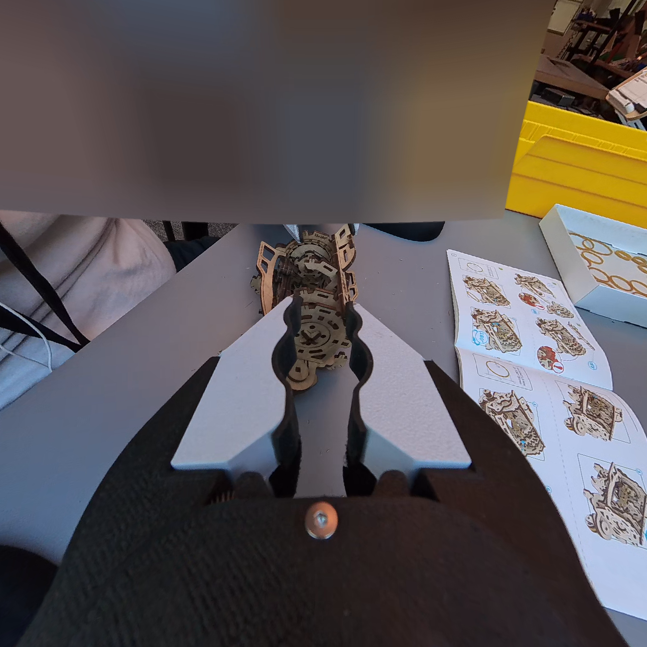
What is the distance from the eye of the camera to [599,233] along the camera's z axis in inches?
16.16

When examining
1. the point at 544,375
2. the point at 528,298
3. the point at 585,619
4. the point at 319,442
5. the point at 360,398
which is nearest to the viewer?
the point at 585,619

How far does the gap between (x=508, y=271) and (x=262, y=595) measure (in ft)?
1.264

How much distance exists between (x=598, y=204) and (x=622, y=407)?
1.115 feet

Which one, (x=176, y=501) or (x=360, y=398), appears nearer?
(x=176, y=501)

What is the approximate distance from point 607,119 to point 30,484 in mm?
2029

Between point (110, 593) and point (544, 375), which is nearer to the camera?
point (110, 593)

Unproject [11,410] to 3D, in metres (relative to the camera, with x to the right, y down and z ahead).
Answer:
(-0.183, 0.051, 0.166)

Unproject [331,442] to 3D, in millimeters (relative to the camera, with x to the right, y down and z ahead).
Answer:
(5, 77, 182)

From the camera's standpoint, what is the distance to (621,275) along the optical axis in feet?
1.205

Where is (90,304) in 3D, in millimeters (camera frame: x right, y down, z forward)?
(-195, -17, 236)

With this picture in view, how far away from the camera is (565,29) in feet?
15.932

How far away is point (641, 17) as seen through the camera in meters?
3.264

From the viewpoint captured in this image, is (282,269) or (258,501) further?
(282,269)

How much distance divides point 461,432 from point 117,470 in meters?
0.081

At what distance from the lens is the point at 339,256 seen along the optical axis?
0.619ft

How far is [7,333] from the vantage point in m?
0.187

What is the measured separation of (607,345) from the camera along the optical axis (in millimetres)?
278

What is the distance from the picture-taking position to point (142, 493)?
5.8 cm

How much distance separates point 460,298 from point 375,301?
0.285 ft

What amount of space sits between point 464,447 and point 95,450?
0.193 metres

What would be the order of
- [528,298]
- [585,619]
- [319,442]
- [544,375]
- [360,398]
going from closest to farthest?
[585,619] → [360,398] → [319,442] → [544,375] → [528,298]

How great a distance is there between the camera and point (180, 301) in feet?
0.770
